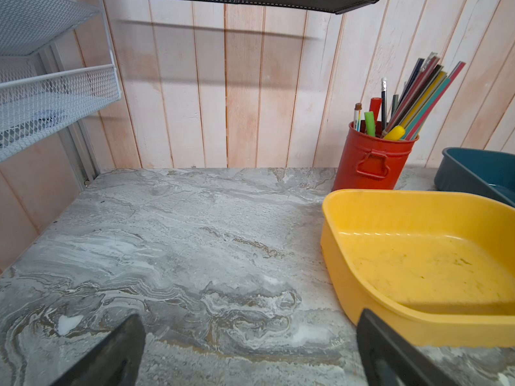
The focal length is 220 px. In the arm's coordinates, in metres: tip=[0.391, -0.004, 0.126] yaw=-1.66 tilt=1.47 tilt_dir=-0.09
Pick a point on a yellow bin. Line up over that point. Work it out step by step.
Yellow bin: pixel (450, 262)
Where the gripper would land: below the image
Error right in the image ≈ 0.256 m
Error up in the image ≈ 0.134 m
Image right, in the arm's axes = (cos(yaw), sin(yaw)) = (cos(-1.66), sin(-1.66)) = (-0.089, -0.996)
Image up, in the arm's axes = (-sin(yaw), cos(yaw)) = (0.996, -0.089)
Move = error right × image right + error up × image up = 0.256 × (-0.089, -0.996) + 0.134 × (0.996, -0.089) = (0.111, -0.267) m
Target = tip + move = (0.391, -0.004) + (0.111, -0.267) = (0.502, -0.271) m
Distance to move = √(0.111² + (-0.267)²) = 0.289 m
Lined up before moving (within 0.02 m)? 0.289 ≥ 0.02, so no
